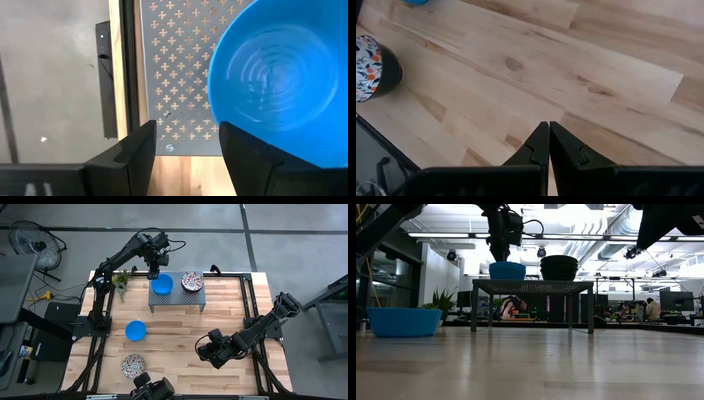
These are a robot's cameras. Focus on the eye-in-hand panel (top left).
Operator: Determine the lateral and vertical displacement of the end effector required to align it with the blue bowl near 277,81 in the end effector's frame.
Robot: right: 78 mm / up: 18 mm
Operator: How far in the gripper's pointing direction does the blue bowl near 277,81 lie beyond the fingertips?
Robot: around 50 mm
